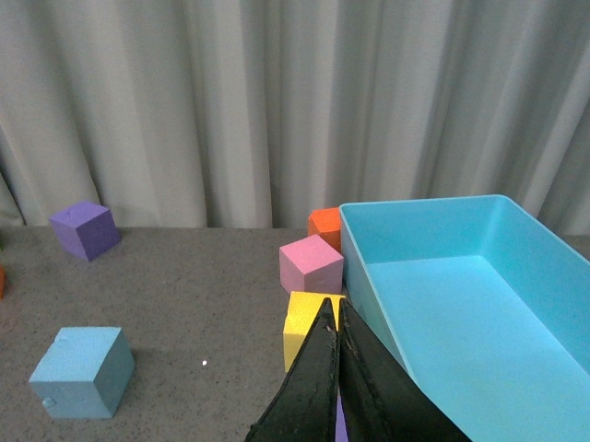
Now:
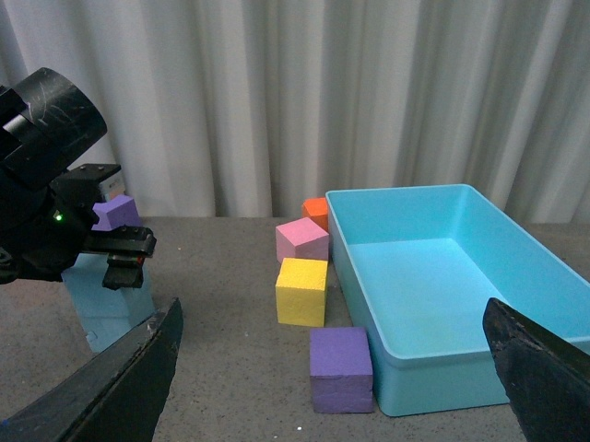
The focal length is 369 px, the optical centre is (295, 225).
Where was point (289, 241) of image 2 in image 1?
[297, 268]
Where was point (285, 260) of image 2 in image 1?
[293, 294]
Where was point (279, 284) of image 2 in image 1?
[288, 331]
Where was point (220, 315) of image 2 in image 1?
[214, 361]
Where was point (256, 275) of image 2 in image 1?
[257, 305]
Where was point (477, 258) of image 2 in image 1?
[514, 282]
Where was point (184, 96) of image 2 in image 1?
[168, 88]
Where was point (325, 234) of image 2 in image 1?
[339, 257]
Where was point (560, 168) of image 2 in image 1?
out of view
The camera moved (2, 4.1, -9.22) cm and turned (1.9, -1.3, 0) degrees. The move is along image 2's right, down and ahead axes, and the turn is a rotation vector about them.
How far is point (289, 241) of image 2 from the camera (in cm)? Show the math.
Match in image 1: (297, 268)
Lens distortion: small
With the camera's turn undone = (297, 268) rotated by (-1.9, 1.3, 0) degrees = (305, 280)
Shift in y = 280 - 241 = 39 px
Pixels from centre = 280 - 225 = 55 px
Depth = (focal length * move down - pixels from centre * move ahead) / shift = (369 * 4.1 - 55 * (-9.22)) / 39 = (1512.9 - (-507.1)) / 39 = 2020 / 39 = 51.8 cm
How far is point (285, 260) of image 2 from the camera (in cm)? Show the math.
Match in image 1: (293, 294)
Lens distortion: small
With the camera's turn undone = (293, 294) rotated by (-1.9, 1.3, 0) degrees = (301, 307)
Shift in y = 307 - 260 = 47 px
Pixels from centre = 307 - 225 = 82 px
Depth = (focal length * move down - pixels from centre * move ahead) / shift = (369 * 4.1 - 82 * (-9.22)) / 47 = (1512.9 - (-756.04)) / 47 = 2268.94 / 47 = 48.3 cm
